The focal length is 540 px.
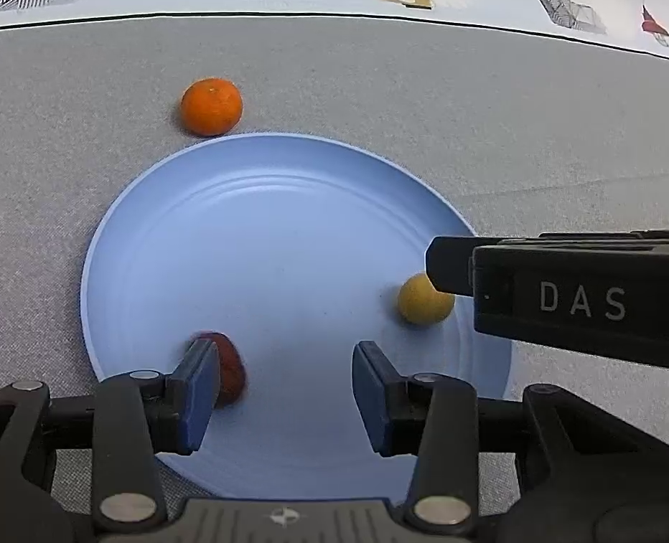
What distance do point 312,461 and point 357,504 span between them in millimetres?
154

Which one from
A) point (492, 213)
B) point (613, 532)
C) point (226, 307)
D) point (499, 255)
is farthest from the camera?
point (492, 213)

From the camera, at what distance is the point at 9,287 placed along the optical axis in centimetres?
21.9

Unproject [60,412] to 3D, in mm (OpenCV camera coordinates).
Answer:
(-50, 27, 88)

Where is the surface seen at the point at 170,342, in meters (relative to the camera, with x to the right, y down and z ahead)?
(-0.071, 0.032, 0.225)

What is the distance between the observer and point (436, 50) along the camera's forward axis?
431mm

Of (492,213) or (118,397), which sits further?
(492,213)

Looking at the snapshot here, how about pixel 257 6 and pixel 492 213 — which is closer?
pixel 492 213

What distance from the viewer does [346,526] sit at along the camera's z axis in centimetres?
6.1

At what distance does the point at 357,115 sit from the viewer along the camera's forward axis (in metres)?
0.354

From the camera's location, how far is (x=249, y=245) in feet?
0.872

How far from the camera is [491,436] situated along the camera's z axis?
3.77 inches

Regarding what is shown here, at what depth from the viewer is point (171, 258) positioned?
24.7cm

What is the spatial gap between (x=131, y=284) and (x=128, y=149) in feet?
0.328

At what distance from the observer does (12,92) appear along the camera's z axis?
0.286m

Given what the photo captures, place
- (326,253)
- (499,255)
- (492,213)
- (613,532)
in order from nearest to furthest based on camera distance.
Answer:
1. (613,532)
2. (499,255)
3. (326,253)
4. (492,213)

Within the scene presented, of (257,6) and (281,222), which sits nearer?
(281,222)

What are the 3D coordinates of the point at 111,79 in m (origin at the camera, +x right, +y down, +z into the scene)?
(-0.146, -0.126, 0.315)

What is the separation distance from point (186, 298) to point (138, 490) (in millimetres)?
181

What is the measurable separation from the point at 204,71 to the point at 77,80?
8.9cm

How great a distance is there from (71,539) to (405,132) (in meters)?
0.338

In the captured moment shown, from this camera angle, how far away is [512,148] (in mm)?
381

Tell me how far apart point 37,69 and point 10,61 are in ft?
0.083
